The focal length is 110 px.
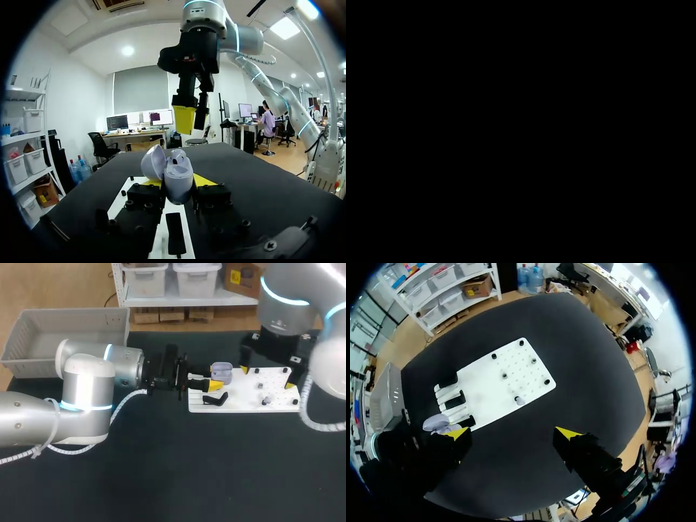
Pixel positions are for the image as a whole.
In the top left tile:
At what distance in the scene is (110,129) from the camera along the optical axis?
2.455 metres

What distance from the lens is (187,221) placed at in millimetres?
151

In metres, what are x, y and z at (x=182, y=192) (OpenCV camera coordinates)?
(0.003, 0.049, 0.084)

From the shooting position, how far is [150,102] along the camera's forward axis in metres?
2.767

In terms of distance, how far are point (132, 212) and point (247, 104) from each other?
3149 mm

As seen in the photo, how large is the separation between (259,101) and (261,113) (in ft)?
1.455

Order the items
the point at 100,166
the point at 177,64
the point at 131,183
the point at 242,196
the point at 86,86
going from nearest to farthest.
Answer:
the point at 177,64 < the point at 242,196 < the point at 131,183 < the point at 100,166 < the point at 86,86

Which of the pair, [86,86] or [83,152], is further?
[86,86]

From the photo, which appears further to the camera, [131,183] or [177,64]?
[131,183]

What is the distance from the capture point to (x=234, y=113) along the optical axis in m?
2.801

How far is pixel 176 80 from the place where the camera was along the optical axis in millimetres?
2766

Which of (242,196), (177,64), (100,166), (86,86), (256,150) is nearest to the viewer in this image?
(177,64)

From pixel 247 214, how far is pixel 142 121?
113.58 inches

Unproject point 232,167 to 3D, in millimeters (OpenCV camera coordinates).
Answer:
(184, 121, 345)

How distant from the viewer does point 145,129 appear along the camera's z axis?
2532 millimetres

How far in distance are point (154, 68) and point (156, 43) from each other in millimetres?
963

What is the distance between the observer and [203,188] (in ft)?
0.259

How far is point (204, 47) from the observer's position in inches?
5.34

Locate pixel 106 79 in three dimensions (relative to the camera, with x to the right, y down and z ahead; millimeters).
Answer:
(-2121, -1551, 2596)

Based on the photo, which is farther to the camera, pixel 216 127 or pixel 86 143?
pixel 216 127

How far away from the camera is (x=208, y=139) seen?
3.003m

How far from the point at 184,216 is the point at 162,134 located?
82.63 inches

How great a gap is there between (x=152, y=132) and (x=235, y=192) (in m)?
2.075
